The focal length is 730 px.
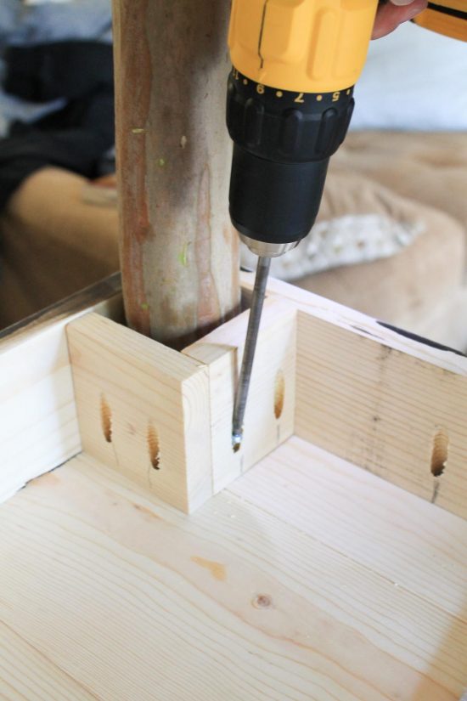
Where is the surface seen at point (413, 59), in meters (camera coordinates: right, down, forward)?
(0.40, -0.64, 1.60)

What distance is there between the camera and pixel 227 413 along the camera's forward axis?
0.56 m

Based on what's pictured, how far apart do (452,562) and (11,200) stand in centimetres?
101

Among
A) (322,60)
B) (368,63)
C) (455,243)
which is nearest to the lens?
(322,60)

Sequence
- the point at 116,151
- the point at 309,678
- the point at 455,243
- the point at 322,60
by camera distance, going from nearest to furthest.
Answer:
the point at 322,60 → the point at 309,678 → the point at 116,151 → the point at 455,243

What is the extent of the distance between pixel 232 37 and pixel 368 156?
1.12 meters

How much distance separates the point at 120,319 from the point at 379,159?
97 cm

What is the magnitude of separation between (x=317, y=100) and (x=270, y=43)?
0.13ft

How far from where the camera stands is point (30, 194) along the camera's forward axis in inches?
49.9

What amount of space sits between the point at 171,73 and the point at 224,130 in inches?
2.2

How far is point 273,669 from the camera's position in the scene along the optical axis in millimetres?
451

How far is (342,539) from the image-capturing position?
543 mm

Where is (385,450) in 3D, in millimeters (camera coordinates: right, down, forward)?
(123, 81, 587)

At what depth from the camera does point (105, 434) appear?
1.95 ft

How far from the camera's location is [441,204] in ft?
4.20

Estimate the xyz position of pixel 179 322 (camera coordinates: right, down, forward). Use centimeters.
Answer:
(-4, -2, 57)

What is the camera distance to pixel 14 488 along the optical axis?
58 centimetres

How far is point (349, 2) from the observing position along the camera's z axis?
1.18 feet

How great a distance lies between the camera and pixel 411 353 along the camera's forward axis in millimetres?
536

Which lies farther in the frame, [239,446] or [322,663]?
[239,446]

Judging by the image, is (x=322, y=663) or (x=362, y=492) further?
(x=362, y=492)

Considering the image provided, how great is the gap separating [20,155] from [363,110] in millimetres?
738

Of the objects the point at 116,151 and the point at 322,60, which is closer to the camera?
the point at 322,60
